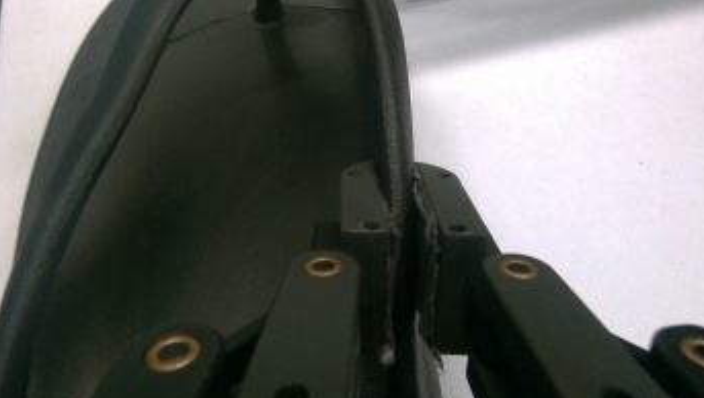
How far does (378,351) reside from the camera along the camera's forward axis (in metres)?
0.086

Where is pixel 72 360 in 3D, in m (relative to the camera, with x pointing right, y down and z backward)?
(-0.072, 0.042, -0.115)

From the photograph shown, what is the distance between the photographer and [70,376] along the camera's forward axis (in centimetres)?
11.2

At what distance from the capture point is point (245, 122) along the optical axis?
0.167 m

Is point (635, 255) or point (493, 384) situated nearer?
point (493, 384)

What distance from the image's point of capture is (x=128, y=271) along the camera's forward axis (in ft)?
0.438

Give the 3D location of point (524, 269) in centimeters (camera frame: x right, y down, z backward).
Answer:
(3.0, 1.2, -7.5)

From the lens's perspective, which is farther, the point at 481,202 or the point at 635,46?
the point at 635,46

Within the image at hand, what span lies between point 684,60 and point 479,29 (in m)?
0.089

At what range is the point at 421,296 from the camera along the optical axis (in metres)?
0.089

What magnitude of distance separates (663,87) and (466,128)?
0.088 meters

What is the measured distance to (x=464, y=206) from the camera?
9.1 cm

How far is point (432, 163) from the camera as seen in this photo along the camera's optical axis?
0.161 m

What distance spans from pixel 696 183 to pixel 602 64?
6.2 cm

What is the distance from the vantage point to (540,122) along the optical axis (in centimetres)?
17.1

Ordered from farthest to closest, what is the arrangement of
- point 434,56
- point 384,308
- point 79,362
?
1. point 434,56
2. point 79,362
3. point 384,308

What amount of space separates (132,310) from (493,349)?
10.1 centimetres

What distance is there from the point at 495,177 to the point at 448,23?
8.1 cm

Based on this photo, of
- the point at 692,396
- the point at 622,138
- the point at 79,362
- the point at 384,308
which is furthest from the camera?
the point at 622,138

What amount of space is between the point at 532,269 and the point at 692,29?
7.70 inches

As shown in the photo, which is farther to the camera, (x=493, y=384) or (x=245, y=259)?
(x=245, y=259)

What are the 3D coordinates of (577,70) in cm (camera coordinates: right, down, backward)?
(9.5, -5.4, -18.4)

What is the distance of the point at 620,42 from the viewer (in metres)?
0.193
